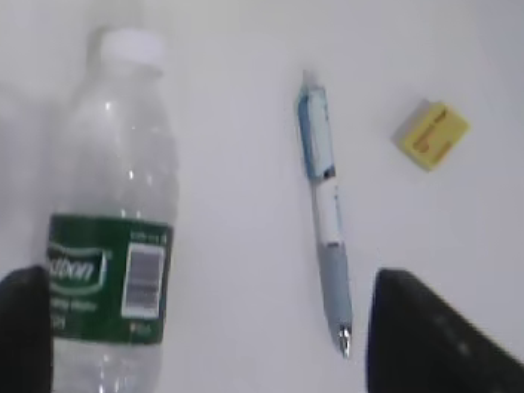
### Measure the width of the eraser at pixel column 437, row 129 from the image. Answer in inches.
About 1.3 inches

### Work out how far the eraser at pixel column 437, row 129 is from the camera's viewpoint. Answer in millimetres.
About 375 millimetres

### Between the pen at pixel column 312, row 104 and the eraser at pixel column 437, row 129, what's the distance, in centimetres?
About 6.5 centimetres

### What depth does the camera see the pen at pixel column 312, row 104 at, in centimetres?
About 37.7 centimetres

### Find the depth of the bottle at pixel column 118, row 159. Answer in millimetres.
About 338 millimetres

